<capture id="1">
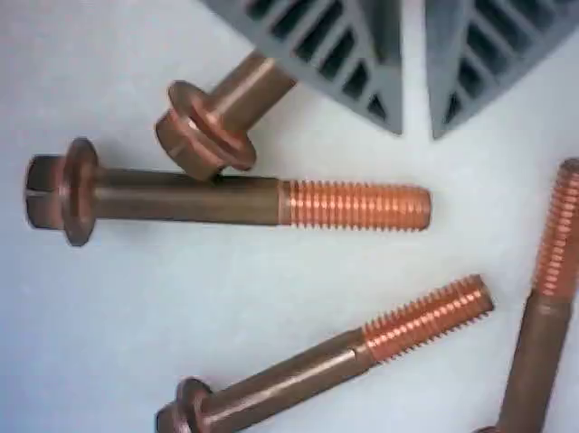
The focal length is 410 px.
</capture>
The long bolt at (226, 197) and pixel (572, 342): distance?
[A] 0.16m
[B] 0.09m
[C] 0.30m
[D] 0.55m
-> A
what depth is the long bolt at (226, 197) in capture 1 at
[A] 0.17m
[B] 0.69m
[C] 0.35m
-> A
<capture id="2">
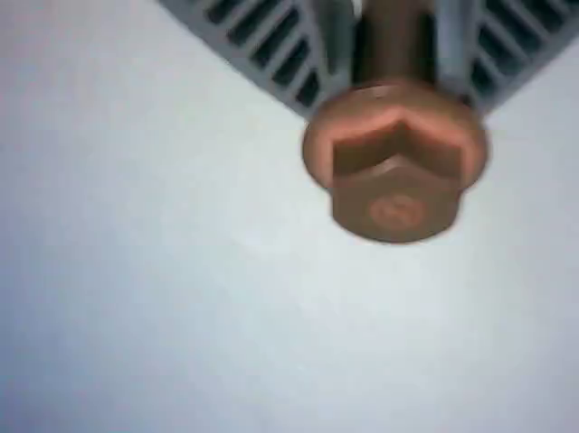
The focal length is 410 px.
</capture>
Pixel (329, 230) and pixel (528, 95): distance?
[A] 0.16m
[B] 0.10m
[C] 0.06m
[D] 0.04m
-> B
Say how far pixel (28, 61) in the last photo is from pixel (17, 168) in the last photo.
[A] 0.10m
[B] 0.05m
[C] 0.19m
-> B
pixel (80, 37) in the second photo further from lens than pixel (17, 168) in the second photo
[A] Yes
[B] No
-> B
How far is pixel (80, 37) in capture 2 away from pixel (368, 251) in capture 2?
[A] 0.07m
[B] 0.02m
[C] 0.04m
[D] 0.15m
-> D
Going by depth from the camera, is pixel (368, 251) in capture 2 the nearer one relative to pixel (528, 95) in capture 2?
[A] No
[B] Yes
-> A
